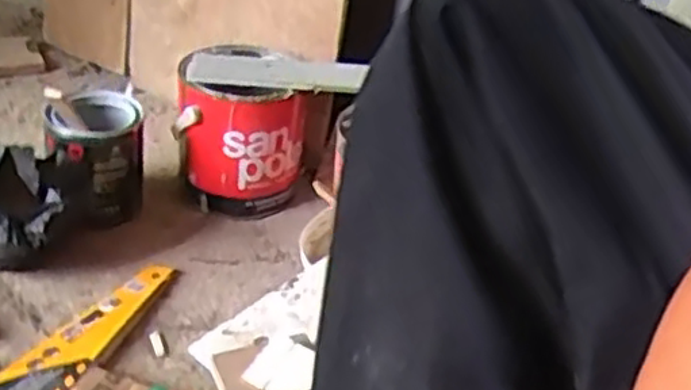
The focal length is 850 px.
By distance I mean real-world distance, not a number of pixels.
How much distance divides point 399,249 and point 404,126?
0.068 metres

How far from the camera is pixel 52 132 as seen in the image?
0.892 m

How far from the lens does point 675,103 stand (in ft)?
1.463

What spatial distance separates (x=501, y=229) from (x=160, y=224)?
0.608m

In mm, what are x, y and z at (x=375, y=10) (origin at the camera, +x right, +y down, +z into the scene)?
(37, -233, 1088)

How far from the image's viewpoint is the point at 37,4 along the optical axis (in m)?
1.615

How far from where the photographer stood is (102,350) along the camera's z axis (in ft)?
2.613

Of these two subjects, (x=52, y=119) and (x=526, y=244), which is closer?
(x=526, y=244)

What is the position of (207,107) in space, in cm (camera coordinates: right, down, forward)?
(-15.2, -9.6, 93.8)

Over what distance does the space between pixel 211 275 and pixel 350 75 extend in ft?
0.927

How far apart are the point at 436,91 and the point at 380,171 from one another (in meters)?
0.067

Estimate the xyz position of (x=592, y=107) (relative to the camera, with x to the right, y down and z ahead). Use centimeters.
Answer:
(12.3, -4.3, 43.3)

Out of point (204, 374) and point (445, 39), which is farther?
point (204, 374)

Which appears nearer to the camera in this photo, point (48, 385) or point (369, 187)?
point (369, 187)

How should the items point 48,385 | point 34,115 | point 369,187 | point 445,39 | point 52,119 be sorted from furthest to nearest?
point 34,115, point 52,119, point 48,385, point 369,187, point 445,39

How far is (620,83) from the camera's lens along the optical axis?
0.441 m

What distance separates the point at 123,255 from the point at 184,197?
129mm

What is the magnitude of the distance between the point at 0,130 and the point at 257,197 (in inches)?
17.34

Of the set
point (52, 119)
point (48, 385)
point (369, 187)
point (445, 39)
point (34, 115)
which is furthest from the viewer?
point (34, 115)

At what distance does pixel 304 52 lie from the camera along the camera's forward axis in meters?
1.128

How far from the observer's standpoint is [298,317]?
853 millimetres

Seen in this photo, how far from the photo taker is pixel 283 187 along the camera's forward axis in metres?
1.016

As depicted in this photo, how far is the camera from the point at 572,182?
42.7 centimetres
